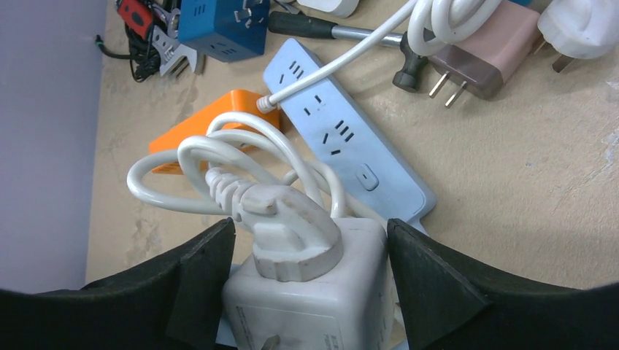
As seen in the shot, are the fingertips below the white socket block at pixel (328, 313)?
No.
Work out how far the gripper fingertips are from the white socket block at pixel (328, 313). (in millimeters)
The gap is 56 mm.
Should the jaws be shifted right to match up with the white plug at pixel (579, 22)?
yes
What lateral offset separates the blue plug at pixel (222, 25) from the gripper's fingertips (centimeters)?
7.8 cm left or so.
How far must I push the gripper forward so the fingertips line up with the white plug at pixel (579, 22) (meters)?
I'd say 0.065 m.
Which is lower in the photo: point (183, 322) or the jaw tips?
Point (183, 322) is lower in the photo.
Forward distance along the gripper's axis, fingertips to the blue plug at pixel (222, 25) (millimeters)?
Something like 200 mm.
